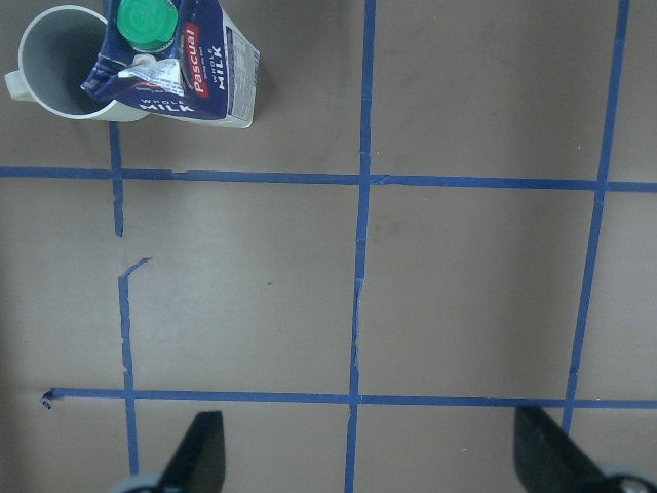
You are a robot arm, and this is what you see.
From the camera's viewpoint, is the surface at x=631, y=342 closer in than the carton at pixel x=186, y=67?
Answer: no
